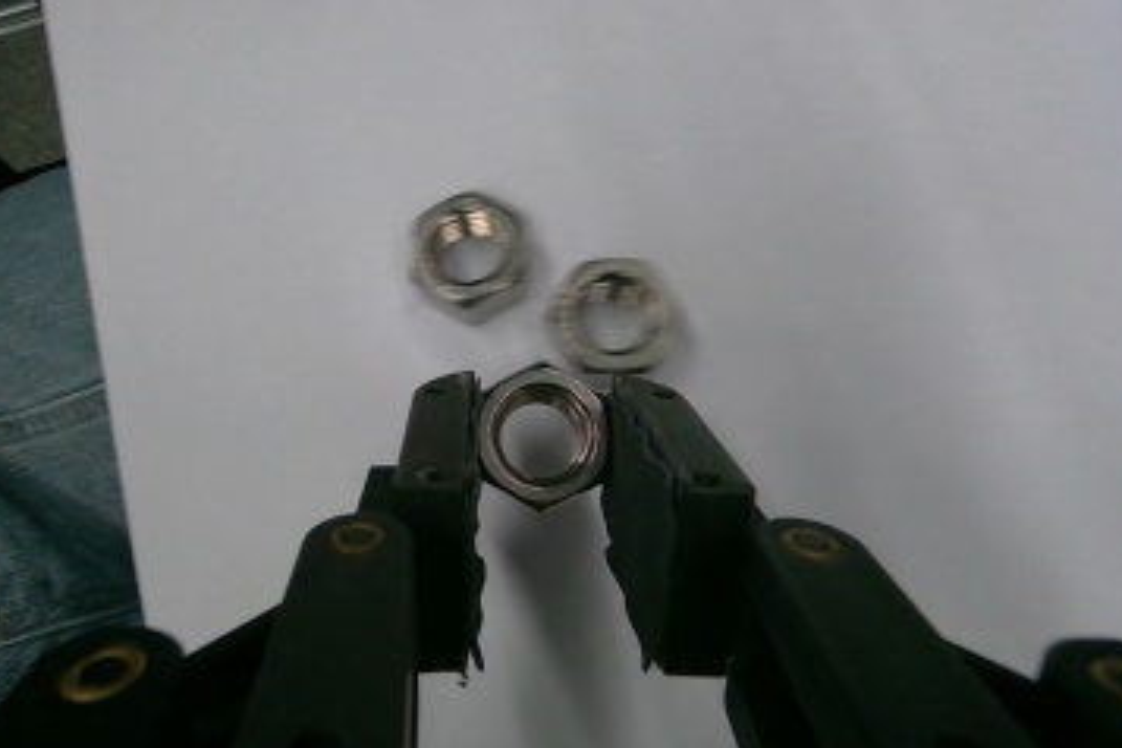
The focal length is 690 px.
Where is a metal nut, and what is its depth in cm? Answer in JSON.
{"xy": [466, 218], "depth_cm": 13.2}
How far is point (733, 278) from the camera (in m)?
0.131
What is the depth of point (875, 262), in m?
0.129
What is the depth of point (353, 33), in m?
0.153
